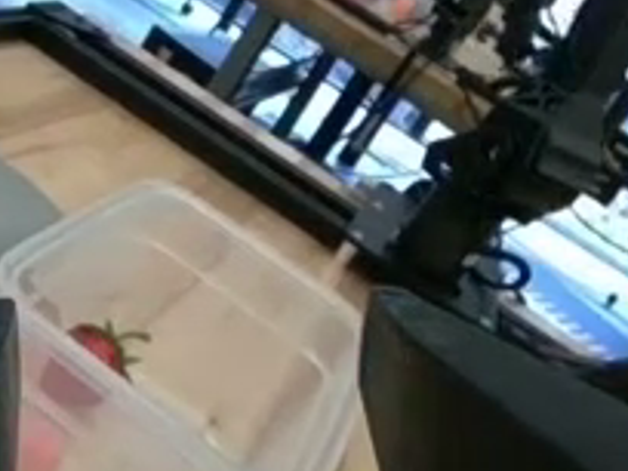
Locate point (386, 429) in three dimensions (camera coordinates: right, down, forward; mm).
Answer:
(6, 19, 102)

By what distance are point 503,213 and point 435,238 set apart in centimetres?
5.1

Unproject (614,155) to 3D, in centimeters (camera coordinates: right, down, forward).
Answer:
(20.6, -5.9, 76.7)

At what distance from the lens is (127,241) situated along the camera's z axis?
439 mm

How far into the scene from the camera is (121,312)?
0.48 meters

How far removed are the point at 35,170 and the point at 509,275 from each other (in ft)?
1.40

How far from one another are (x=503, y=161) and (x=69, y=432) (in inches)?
20.35

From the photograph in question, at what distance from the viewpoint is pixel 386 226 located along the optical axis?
0.80 m

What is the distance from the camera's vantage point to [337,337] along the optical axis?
1.452ft

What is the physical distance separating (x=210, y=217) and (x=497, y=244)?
407 mm

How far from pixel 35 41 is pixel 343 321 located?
0.47 metres

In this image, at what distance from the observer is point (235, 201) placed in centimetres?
74.9

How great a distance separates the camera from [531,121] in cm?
74.4

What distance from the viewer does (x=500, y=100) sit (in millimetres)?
762

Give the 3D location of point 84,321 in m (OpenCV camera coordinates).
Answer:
(-0.111, 0.042, 0.474)

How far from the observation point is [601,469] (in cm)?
7.2

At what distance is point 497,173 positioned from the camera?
0.76 metres

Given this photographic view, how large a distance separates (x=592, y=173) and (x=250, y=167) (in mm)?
241
